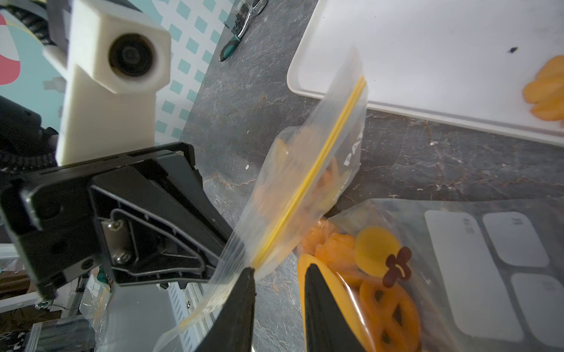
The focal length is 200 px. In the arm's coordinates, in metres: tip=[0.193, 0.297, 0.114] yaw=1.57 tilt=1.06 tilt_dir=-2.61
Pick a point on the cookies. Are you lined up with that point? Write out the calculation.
Cookies: pixel (386, 307)
Where the gripper would land if lowered straight down: (344, 275)
Offset right in the image ≈ 0.025 m
Offset up in the image ≈ -0.016 m
Image right, in the arm's axes = (cos(yaw), sin(yaw)) = (cos(1.57), sin(1.57)) = (0.001, 1.000)
Image up, in the arm's axes = (-sin(yaw), cos(yaw)) = (-1.000, 0.001)
Move = offset right × image right + offset up × image up = 0.025 × (0.001, 1.000) + (-0.016) × (-1.000, 0.001) = (0.016, 0.025) m
Target = tip + move = (0.193, 0.297) + (0.016, 0.025) = (0.209, 0.322) m
Distance to move = √(0.016² + 0.025²) = 0.030 m
Lined up (within 0.02 m)? 0.030 ≥ 0.02, so no
